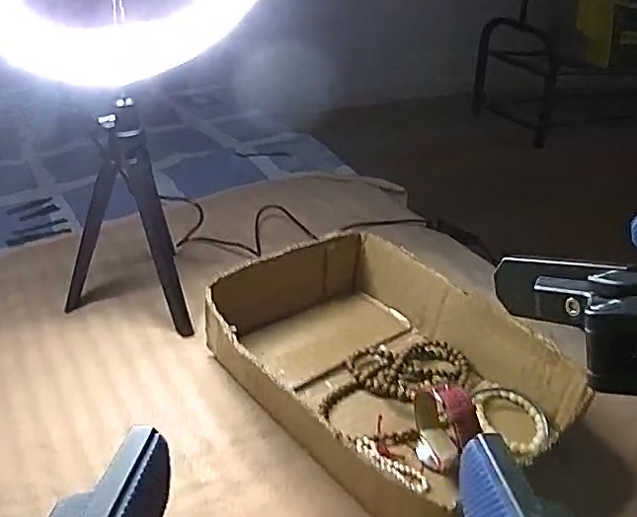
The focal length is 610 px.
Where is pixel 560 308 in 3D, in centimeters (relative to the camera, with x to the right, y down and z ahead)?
(6.3, 1.3, 15.0)

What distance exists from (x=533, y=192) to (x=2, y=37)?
4.665 feet

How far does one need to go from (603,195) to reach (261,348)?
140.0 centimetres

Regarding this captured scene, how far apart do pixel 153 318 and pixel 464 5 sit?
1850 mm

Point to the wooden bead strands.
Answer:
(405, 364)

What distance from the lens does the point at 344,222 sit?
66.9 cm

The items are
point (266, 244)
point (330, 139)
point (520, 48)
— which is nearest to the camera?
point (266, 244)

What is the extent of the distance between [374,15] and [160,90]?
3.204 ft

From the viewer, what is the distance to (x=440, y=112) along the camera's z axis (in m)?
2.041

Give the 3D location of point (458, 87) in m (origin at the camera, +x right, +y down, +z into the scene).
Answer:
(0.518, -0.637, 2.148)

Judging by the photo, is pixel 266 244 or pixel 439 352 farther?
pixel 266 244

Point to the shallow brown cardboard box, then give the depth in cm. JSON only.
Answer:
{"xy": [545, 356], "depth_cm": 40.8}

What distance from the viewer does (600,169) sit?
1727 millimetres

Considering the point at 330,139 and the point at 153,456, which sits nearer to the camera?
the point at 153,456

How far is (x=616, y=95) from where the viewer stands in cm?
243.7

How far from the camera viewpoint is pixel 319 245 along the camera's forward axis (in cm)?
51.0

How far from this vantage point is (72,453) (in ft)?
1.238

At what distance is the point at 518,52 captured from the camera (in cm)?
192.4

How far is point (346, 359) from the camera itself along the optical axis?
46.2 centimetres
